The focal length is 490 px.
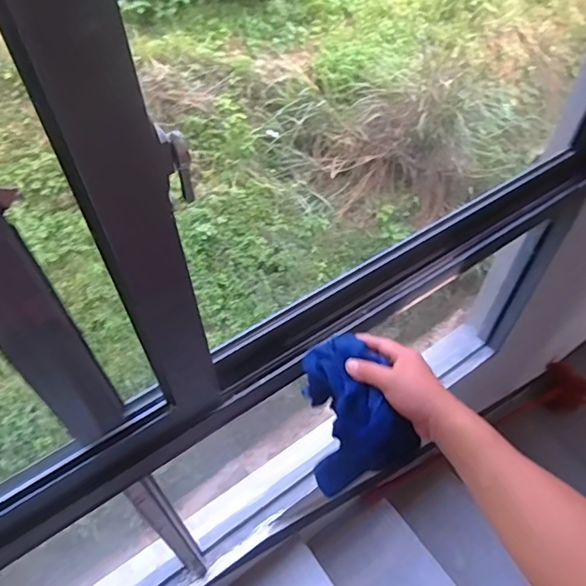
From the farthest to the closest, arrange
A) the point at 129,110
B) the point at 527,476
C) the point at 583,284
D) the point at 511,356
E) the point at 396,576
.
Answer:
the point at 511,356
the point at 583,284
the point at 396,576
the point at 527,476
the point at 129,110

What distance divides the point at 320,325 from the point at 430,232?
0.235 meters

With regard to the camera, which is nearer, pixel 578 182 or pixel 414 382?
pixel 414 382

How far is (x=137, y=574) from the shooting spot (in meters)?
1.061

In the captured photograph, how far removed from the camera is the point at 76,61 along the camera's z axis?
0.286m

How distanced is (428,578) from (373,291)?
101.3 cm

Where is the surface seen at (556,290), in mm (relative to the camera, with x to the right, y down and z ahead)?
(1092, -12, 2052)

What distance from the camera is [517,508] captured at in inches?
16.86

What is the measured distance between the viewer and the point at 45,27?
26.7 centimetres

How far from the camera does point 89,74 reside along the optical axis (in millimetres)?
295

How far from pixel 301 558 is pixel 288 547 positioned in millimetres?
39

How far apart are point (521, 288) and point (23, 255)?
3.727ft

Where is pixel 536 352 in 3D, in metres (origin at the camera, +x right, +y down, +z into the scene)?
(1.082, 0.263, 2.198)

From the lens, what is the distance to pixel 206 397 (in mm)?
606

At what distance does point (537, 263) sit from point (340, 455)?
0.822 meters

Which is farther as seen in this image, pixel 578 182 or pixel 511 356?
pixel 511 356

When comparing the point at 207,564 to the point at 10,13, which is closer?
the point at 10,13

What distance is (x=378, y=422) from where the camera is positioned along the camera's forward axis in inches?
20.48

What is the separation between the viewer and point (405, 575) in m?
1.369

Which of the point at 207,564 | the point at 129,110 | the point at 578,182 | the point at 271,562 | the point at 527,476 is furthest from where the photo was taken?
the point at 271,562

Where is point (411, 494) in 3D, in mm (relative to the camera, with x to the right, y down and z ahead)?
(352, 597, 1468)

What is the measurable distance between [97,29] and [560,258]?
2023 millimetres

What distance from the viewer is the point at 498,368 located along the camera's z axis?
7.234 ft
